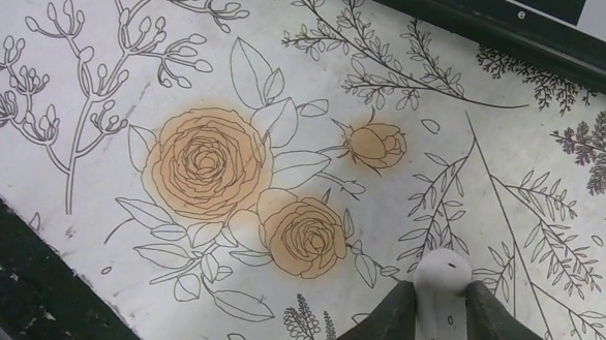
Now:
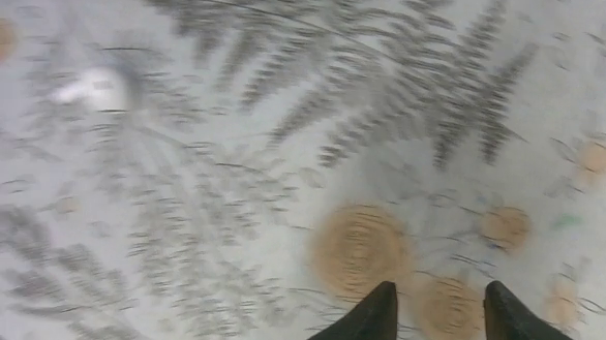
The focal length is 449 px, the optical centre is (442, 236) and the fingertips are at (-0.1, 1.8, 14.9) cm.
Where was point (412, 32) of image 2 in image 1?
out of view
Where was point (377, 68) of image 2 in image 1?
out of view
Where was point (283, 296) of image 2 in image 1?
out of view
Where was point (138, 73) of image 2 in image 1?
[540, 222]
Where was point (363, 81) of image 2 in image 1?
out of view
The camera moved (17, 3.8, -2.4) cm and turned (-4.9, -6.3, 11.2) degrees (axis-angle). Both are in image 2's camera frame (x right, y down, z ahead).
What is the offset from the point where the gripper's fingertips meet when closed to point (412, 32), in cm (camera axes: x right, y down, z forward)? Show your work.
Match in image 1: out of view, so can't triangulate
Depth by eye ≈ 17.3 cm
Right of the camera = (x − centre x) × depth ÷ focal length = (412 − 442) × 17.3 ÷ 449 = -1.2 cm
Down from the camera = (y − centre y) × depth ÷ focal length = (32 − 236) × 17.3 ÷ 449 = -7.9 cm
From the fingertips = (right, down, depth) − fingertips = (-1.2, -7.9, 17.3) − (-0.1, 1.8, 14.9) = (-1.1, -9.7, 2.4) cm
Between the fingers? no
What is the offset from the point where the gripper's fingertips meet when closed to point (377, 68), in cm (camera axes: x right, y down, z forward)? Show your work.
Match in image 1: out of view, so can't triangulate
Depth by eye ≈ 17.4 cm
Right of the camera = (x − centre x) × depth ÷ focal length = (377 − 442) × 17.4 ÷ 449 = -2.5 cm
Down from the camera = (y − centre y) × depth ÷ focal length = (68 − 236) × 17.4 ÷ 449 = -6.5 cm
From the fingertips = (right, down, depth) − fingertips = (-2.5, -6.5, 17.4) − (-0.1, 1.8, 14.9) = (-2.4, -8.3, 2.5) cm
Between the fingers? no
